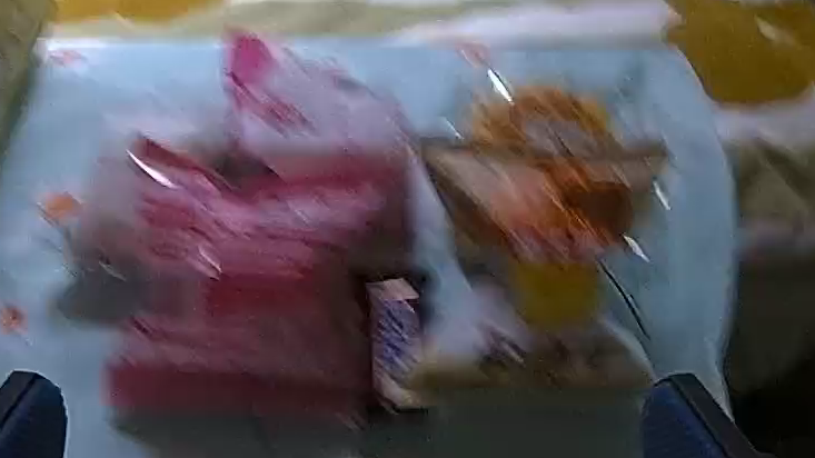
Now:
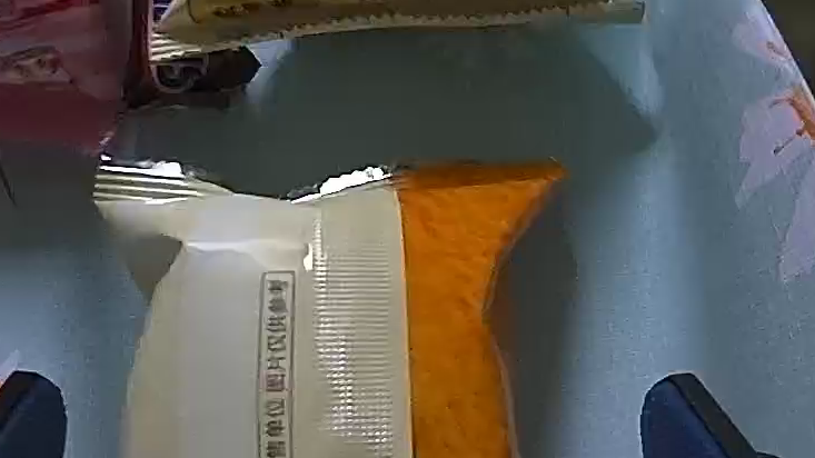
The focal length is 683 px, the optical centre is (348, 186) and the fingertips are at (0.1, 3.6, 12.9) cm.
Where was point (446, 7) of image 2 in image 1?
[562, 393]
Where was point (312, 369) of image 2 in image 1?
out of view
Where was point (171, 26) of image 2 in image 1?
[408, 382]
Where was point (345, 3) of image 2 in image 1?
[509, 388]
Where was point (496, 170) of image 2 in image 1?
out of view
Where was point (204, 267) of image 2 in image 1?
out of view
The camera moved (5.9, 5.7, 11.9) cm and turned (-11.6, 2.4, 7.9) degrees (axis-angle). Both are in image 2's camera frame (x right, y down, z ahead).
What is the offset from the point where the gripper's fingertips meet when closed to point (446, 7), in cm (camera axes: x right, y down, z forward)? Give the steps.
Match in image 1: (562, 393)
Lens distortion: too large to triangulate
Depth by eye ≈ 14.5 cm
Right of the camera = (x - centre x) × depth / focal length = (446 - 348) × 14.5 / 683 = 2.1 cm
Down from the camera = (y - centre y) × depth / focal length = (7 - 186) × 14.5 / 683 = -3.8 cm
From the fingertips = (right, down, depth) - fingertips = (2.1, -3.8, 14.5) - (0.1, 3.6, 12.9) = (2.0, -7.4, 1.6) cm
If I closed now, would that point be between the fingertips? no
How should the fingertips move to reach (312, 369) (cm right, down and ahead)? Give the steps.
Match in image 1: out of view, so can't triangulate
Depth by eye ≈ 9.9 cm
Right of the camera = (x - centre x) × depth / focal length = (312 - 348) × 9.9 / 683 = -0.5 cm
Down from the camera = (y - centre y) × depth / focal length = (369 - 186) × 9.9 / 683 = 2.7 cm
From the fingertips = (right, down, depth) - fingertips = (-0.5, 2.7, 9.9) - (0.1, 3.6, 12.9) = (-0.6, -0.9, -3.0) cm
If I closed now, would that point be between the fingertips? maybe
